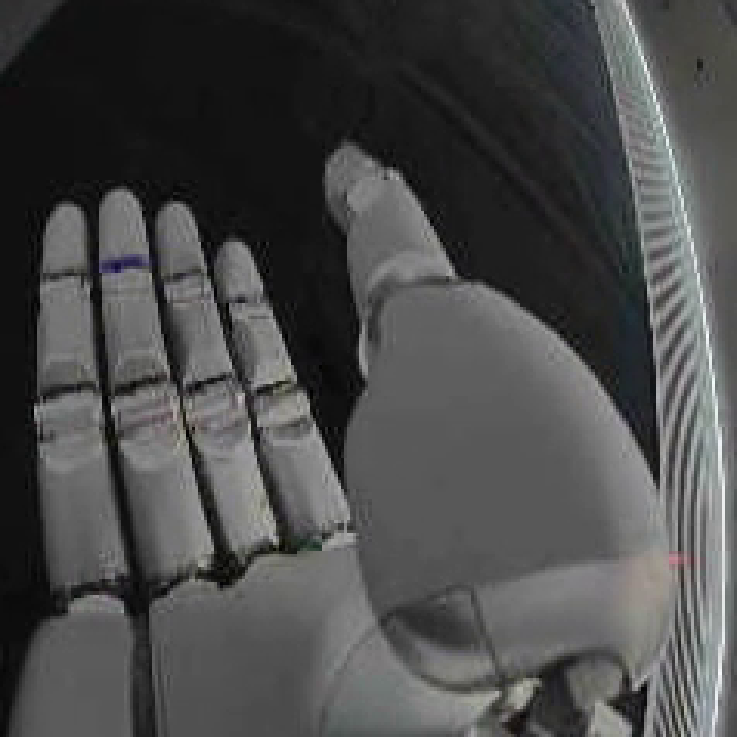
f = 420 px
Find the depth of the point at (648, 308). around 5.0 ft
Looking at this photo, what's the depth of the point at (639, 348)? around 4.5 ft
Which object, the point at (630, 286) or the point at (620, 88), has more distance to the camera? the point at (620, 88)
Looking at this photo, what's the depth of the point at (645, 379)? around 4.4 ft
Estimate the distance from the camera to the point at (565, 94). around 4.9 ft
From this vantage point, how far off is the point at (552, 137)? around 4.3 ft
